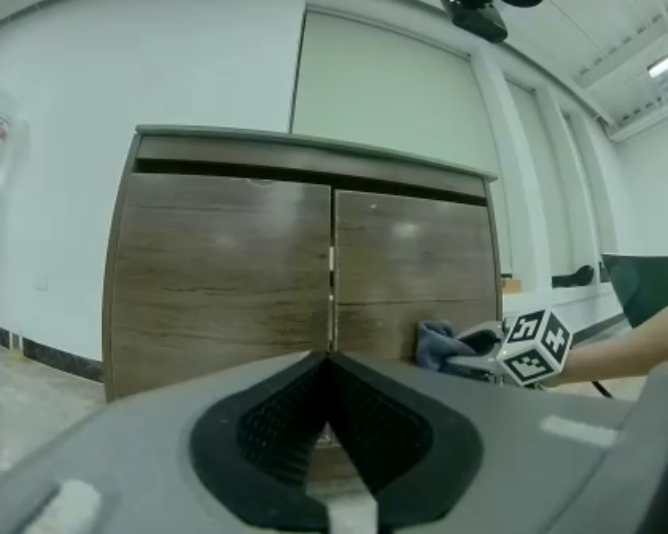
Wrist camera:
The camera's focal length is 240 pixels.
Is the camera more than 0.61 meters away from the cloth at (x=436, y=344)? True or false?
false
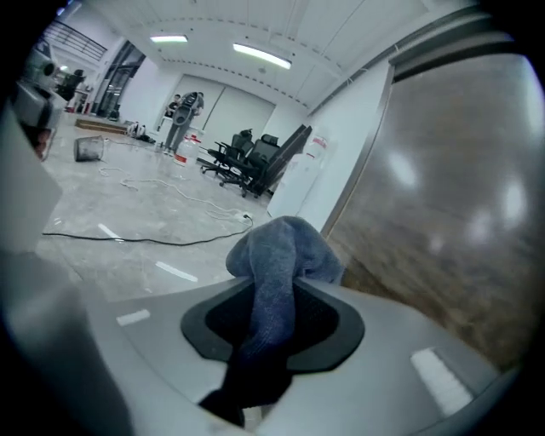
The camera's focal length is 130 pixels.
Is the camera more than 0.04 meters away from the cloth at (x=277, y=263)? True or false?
true
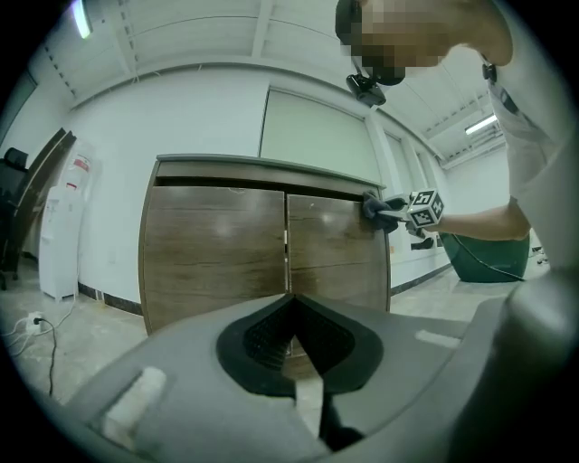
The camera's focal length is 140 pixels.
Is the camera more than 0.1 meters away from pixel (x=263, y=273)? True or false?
true
